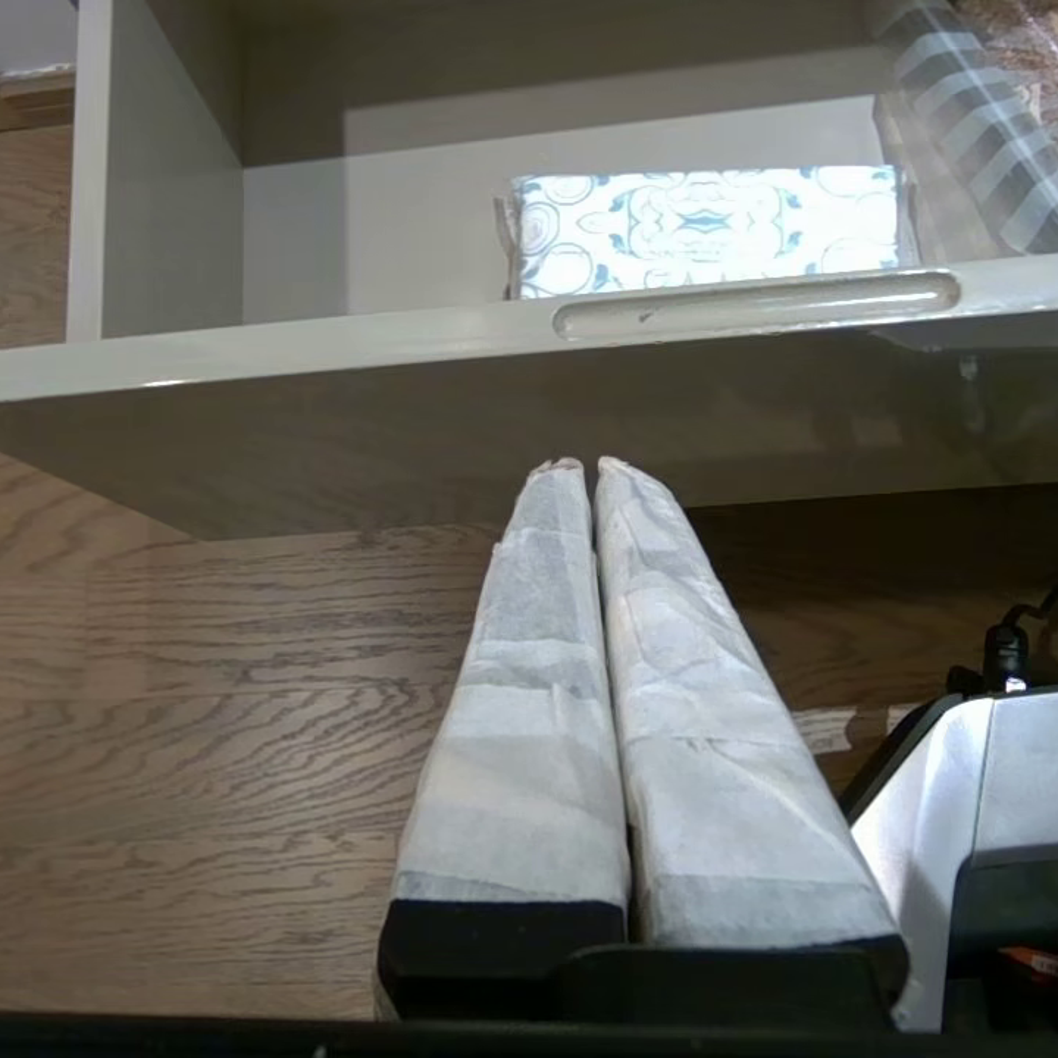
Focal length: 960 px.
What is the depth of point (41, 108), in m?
1.055
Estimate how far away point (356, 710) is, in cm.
88.8
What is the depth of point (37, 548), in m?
0.955
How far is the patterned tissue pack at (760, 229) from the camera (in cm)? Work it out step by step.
Actual size ≈ 19.4 cm
Edge pixels: (516, 237), (899, 225)
Apparent size = √((899 - 516)² + (237 - 225)²) = 383 px
Distance from the camera = focal length × actual size / apparent size = 960 × 19.4 / 383 = 48.6 cm
